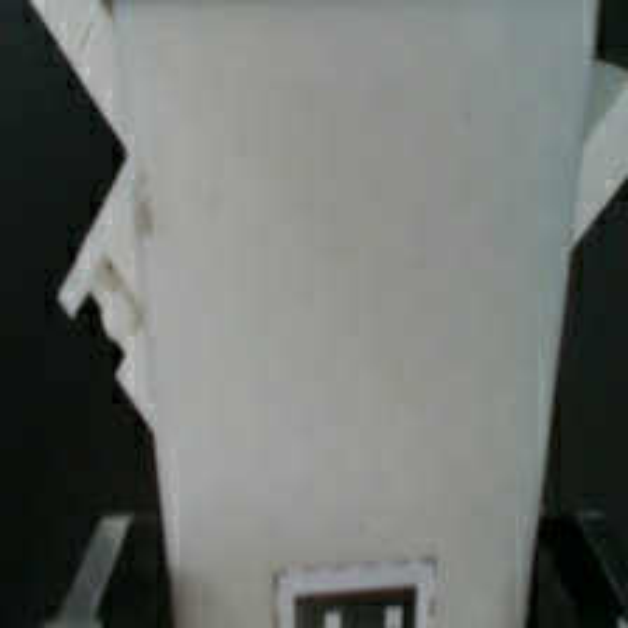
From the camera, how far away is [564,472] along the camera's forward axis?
269mm

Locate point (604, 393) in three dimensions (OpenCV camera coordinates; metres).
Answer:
(0.166, 0.028, 0.258)

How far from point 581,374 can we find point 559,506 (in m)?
0.05

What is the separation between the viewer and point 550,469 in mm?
265

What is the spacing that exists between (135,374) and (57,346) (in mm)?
183

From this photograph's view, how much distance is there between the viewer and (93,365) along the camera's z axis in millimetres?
251

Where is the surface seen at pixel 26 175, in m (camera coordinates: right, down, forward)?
(-0.148, -0.038, 0.226)

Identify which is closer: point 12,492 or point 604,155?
point 604,155

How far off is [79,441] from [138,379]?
0.20 m

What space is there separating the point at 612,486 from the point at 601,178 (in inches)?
5.15

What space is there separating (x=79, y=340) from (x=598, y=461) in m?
0.30

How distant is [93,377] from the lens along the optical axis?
25.3 cm

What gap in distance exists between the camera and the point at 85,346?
248mm

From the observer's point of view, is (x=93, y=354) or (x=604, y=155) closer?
(x=604, y=155)

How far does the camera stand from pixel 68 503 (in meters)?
0.27

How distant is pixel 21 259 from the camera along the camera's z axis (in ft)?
0.78

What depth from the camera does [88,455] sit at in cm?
26.3

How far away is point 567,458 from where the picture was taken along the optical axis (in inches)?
10.51

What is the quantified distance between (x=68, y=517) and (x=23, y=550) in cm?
3.4

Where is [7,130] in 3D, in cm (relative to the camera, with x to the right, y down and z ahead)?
(-15.4, -5.0, 21.9)
